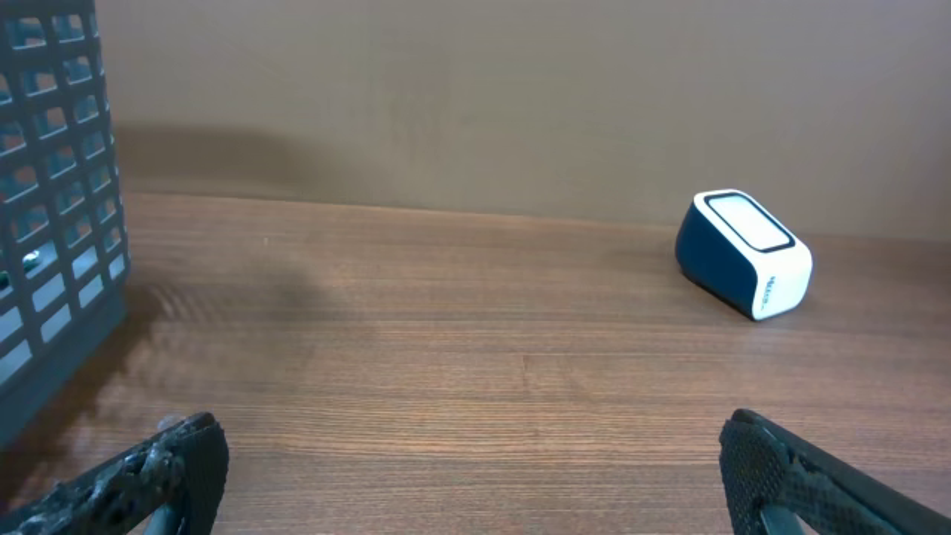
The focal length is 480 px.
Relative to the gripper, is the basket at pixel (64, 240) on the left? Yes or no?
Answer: yes
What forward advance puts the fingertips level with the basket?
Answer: I'd say 0.19 m.
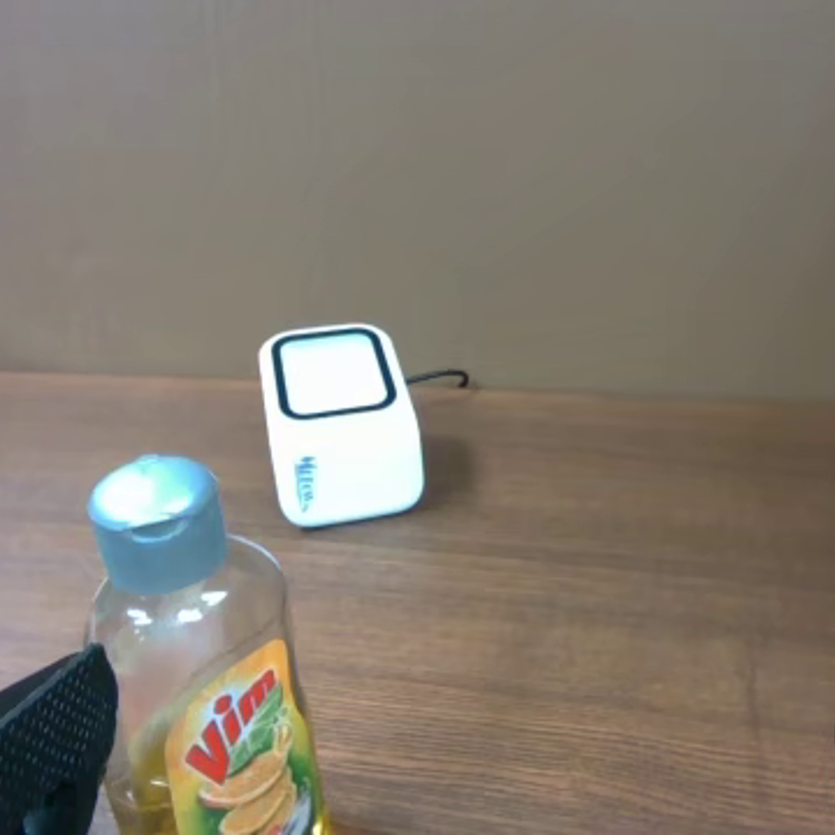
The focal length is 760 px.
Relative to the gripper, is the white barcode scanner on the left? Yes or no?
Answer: yes
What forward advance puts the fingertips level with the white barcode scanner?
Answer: I'd say 0.35 m.
